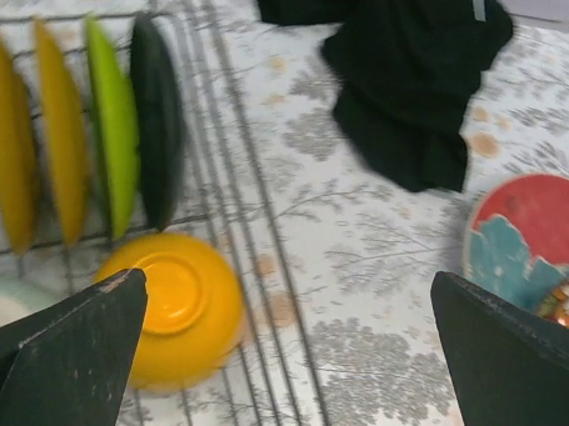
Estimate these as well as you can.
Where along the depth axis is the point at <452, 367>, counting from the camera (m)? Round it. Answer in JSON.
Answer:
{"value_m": 0.13}
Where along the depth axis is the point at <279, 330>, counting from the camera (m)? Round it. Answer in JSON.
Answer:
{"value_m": 0.39}
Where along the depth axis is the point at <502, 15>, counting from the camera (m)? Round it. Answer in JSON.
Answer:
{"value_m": 0.52}
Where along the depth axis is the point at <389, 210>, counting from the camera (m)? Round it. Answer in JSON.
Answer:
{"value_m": 0.45}
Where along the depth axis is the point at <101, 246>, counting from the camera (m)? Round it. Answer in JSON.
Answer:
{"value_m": 0.38}
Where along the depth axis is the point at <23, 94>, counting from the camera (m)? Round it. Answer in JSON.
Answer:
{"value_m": 0.30}
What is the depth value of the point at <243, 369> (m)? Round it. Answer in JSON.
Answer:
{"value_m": 0.37}
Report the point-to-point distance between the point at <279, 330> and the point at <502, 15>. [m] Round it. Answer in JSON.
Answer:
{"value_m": 0.41}
